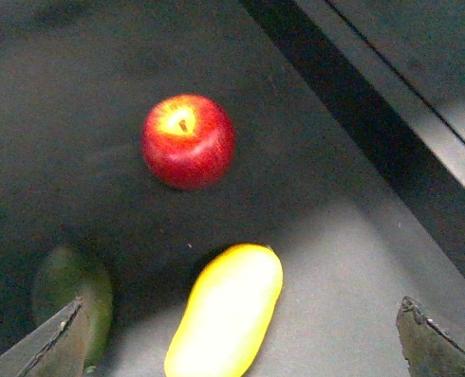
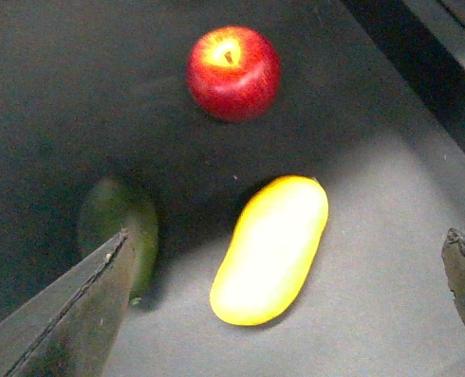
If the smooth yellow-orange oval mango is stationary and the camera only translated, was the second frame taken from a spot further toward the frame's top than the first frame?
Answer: No.
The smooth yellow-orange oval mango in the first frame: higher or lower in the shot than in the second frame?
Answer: Lower.
